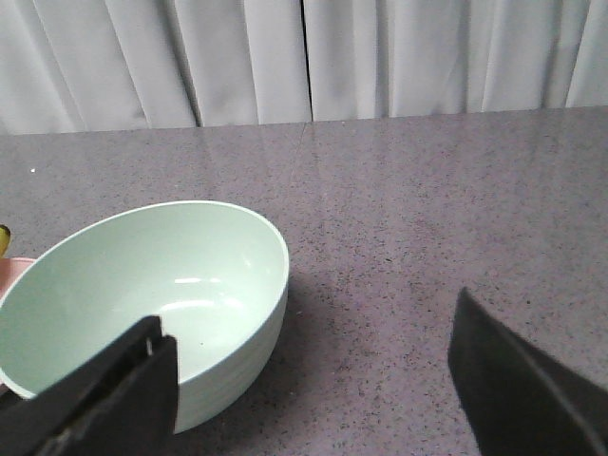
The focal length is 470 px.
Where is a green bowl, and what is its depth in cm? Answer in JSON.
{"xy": [143, 295], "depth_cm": 41.2}
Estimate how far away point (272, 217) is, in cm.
55.7
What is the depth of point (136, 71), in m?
0.747
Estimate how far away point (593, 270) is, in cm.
42.9
